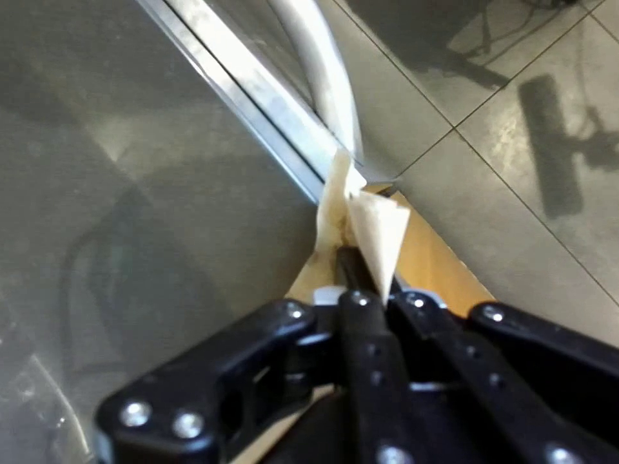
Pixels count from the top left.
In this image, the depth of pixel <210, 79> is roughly 7.8 inches.
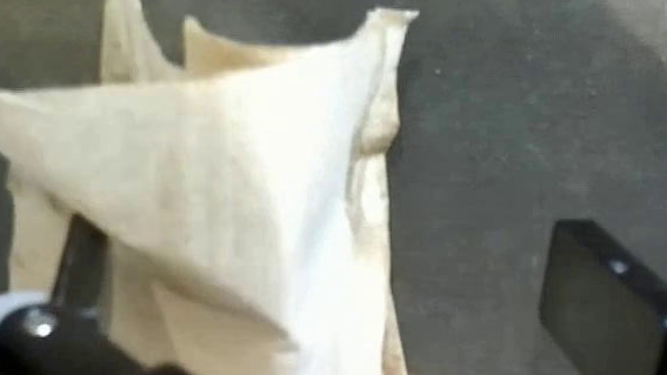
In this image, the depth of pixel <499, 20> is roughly 8.1 inches.
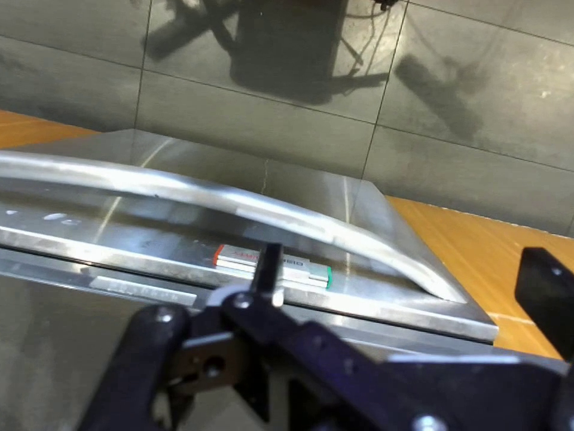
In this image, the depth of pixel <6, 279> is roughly 13.1 inches.
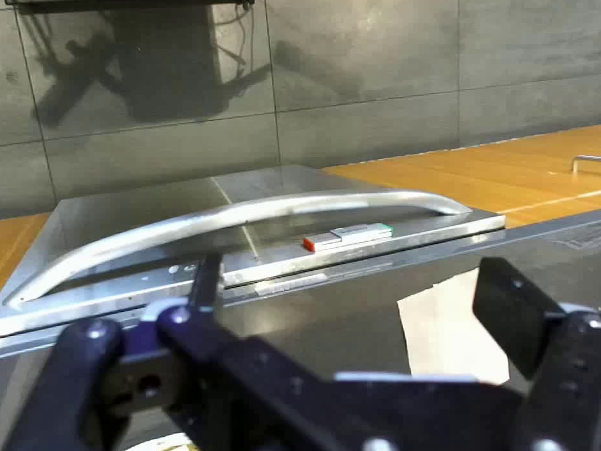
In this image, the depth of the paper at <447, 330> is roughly 21.6 inches.
